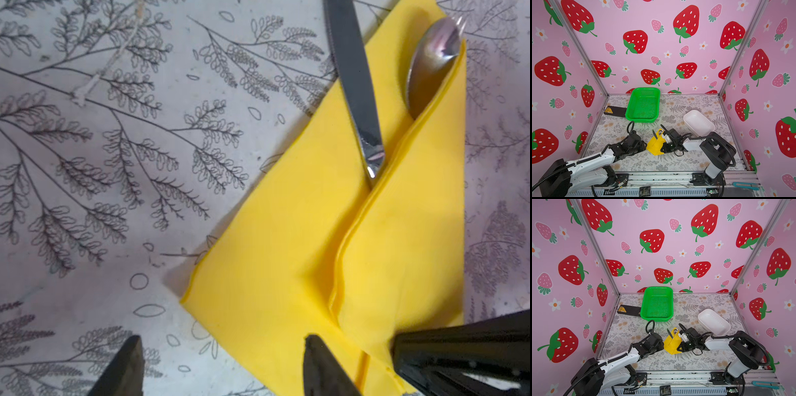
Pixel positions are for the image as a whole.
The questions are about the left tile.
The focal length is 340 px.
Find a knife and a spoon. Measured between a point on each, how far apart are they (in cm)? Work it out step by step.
Knife: pixel (350, 61), depth: about 15.9 cm
Spoon: pixel (430, 61), depth: about 17.1 cm
Offset across the image: about 4.5 cm
Depth offset = 17.1 - 15.9 = 1.2 cm
Total distance = sqrt(offset across the image^2 + depth offset^2) = sqrt(4.5^2 + 1.2^2) = 4.7 cm
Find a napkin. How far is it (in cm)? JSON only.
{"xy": [279, 261], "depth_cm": 14.5}
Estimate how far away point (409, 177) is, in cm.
16.5
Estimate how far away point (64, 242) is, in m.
0.11
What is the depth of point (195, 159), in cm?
12.9
